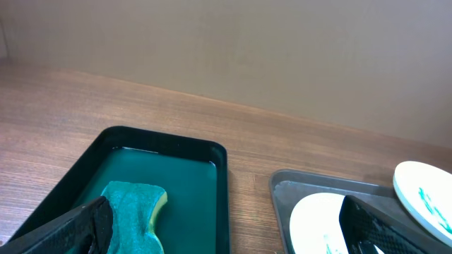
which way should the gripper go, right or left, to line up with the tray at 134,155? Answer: left
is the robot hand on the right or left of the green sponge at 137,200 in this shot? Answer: right
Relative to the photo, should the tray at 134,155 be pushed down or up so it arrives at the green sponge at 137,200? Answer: down
